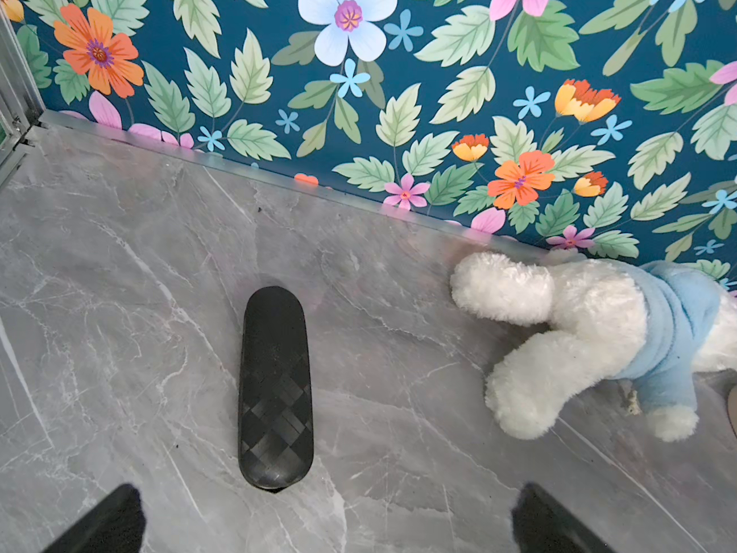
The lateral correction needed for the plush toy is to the right.
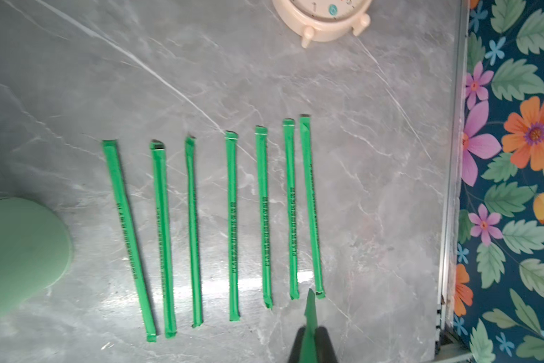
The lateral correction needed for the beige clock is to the right.
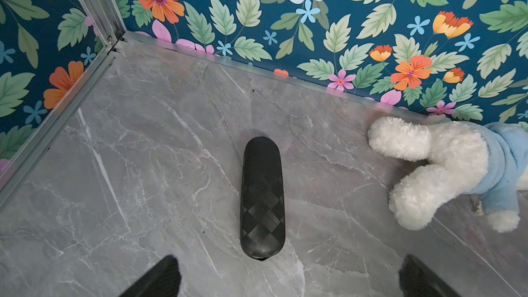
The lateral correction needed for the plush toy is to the right.
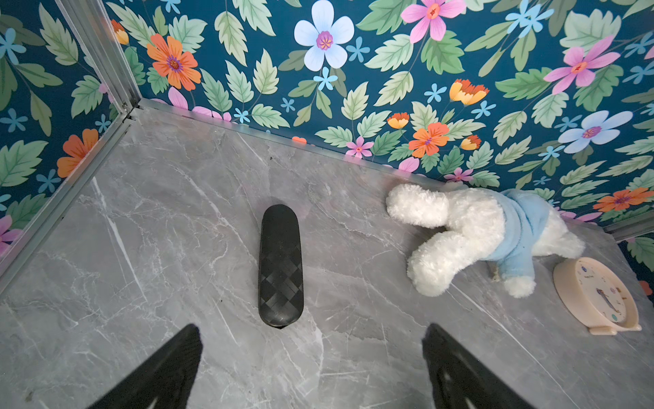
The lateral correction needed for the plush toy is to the right.
